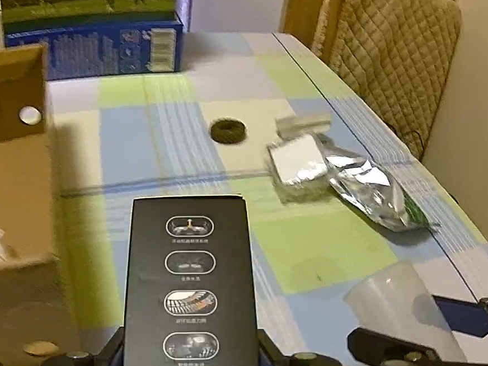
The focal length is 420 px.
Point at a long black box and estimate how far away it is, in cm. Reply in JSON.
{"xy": [191, 307], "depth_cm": 13.1}
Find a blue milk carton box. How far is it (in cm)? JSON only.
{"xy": [93, 28], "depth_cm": 57.3}
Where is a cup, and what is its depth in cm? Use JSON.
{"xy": [395, 301], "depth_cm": 20.0}
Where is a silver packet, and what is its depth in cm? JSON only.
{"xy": [298, 167], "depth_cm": 46.5}
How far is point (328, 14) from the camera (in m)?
0.795
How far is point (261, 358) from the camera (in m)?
0.122
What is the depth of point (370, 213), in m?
0.450
